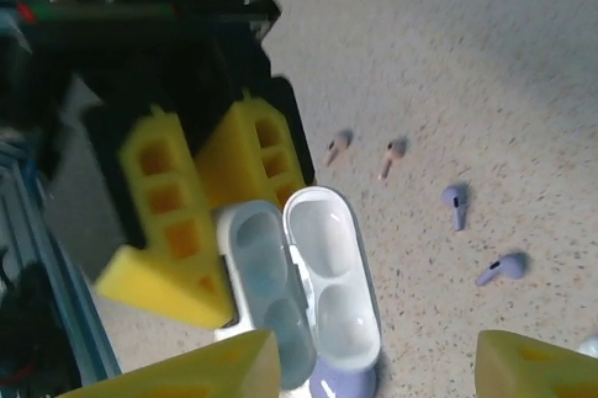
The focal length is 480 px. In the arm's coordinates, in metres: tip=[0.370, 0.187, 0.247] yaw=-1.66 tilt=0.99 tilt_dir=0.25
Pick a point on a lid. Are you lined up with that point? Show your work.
Lid: at (297, 263)
Where the gripper would land if lowered vertically: (556, 388)
Gap right in the image ≈ -0.042 m
Gap up in the image ≈ 0.031 m
Image right, in the arm's axes = (cos(yaw), sin(yaw)) = (cos(-1.66), sin(-1.66)) = (-0.089, -0.996)
Image up, in the arm's axes = (-sin(yaw), cos(yaw)) = (0.996, -0.089)
Move = gap right × image right + gap up × image up = -0.042 × (-0.089, -0.996) + 0.031 × (0.996, -0.089) = (0.035, 0.039) m
New position = tip + move = (0.370, 0.187) + (0.035, 0.039) = (0.405, 0.226) m
Distance to move = √(0.035² + 0.039²) = 0.052 m
Lined up (within 0.02 m)? 0.052 ≥ 0.02, so no
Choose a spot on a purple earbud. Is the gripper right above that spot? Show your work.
Purple earbud: at (450, 197)
Where the gripper would land if lowered vertically: (556, 388)
Gap right in the image ≈ -0.049 m
Gap up in the image ≈ 0.126 m
Image right, in the arm's axes = (cos(yaw), sin(yaw)) = (cos(-1.66), sin(-1.66)) = (-0.089, -0.996)
Image up, in the arm's axes = (-sin(yaw), cos(yaw)) = (0.996, -0.089)
Move = gap right × image right + gap up × image up = -0.049 × (-0.089, -0.996) + 0.126 × (0.996, -0.089) = (0.130, 0.038) m
New position = tip + move = (0.370, 0.187) + (0.130, 0.038) = (0.500, 0.225) m
Distance to move = √(0.130² + 0.038²) = 0.135 m
Lined up (within 0.02 m)? 0.135 ≥ 0.02, so no
